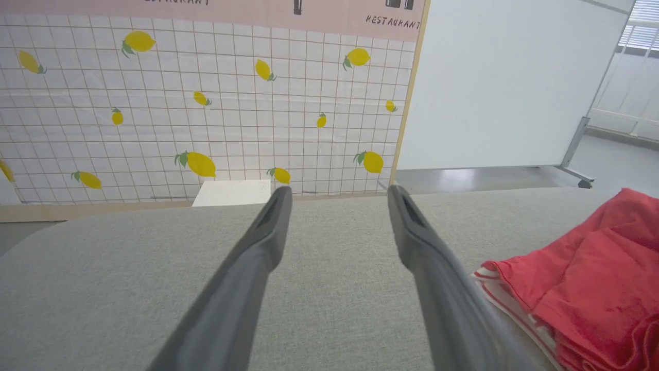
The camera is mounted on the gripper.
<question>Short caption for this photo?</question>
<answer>Gripper over a grey table by a lemon-patterned backdrop</answer>
<question>Estimate how far from the lens point (169,67) is. (in m) No need to be exact. Tell me briefly.</question>
<answer>About 0.67 metres.</answer>
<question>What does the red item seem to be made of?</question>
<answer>Fabric</answer>
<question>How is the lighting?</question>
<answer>Bright and fairly even</answer>
